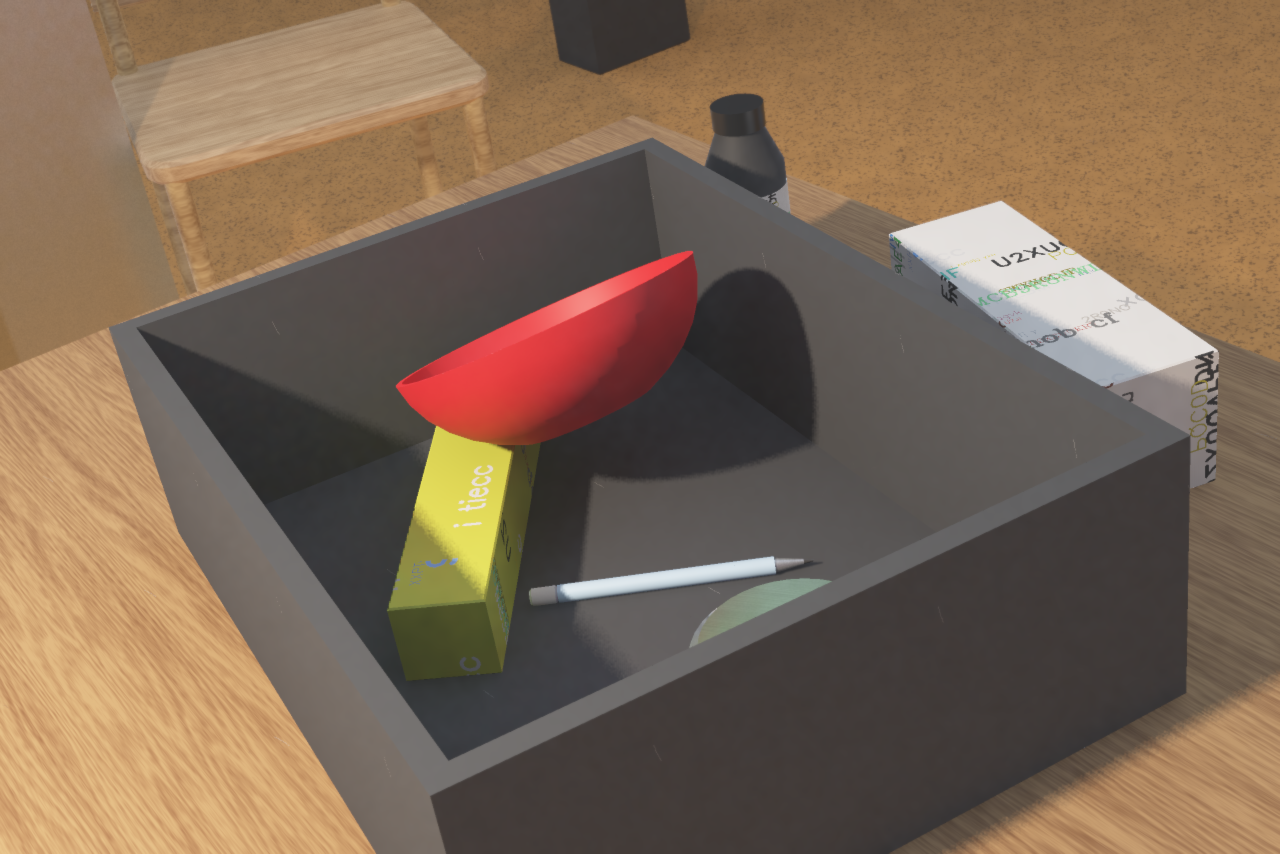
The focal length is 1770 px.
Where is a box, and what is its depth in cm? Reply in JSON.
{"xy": [462, 558], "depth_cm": 77.3}
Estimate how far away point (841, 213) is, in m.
1.118
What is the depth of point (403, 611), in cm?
74.9
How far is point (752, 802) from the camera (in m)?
0.601
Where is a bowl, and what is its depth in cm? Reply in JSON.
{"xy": [563, 359], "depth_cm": 76.0}
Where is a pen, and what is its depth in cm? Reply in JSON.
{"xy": [662, 580], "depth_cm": 79.5}
